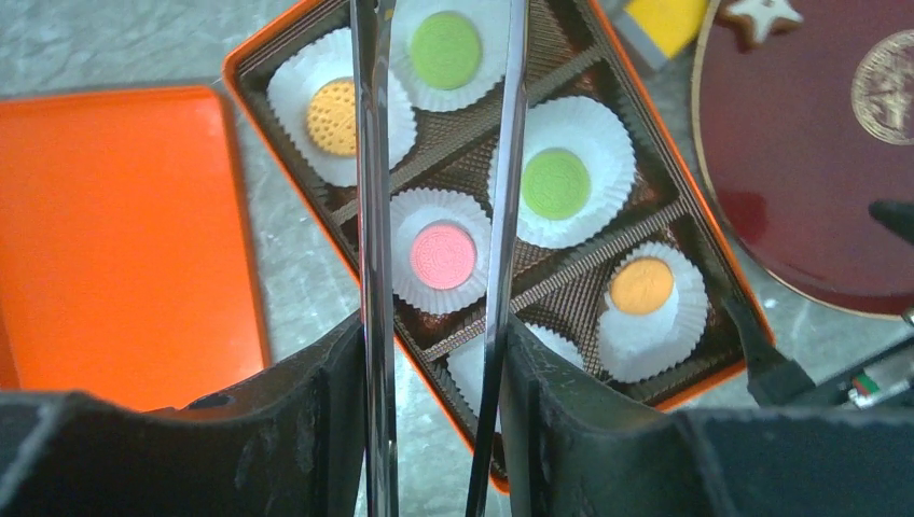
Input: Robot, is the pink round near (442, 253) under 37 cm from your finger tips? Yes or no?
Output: yes
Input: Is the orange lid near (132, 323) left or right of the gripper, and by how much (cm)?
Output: left: 23.9
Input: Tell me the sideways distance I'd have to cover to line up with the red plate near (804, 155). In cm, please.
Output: right: 24.2
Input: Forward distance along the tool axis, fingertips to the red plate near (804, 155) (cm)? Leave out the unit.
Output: 17.5
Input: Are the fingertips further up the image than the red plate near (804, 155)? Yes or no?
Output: no
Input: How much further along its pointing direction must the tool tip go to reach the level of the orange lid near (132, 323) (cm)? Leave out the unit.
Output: 10.0
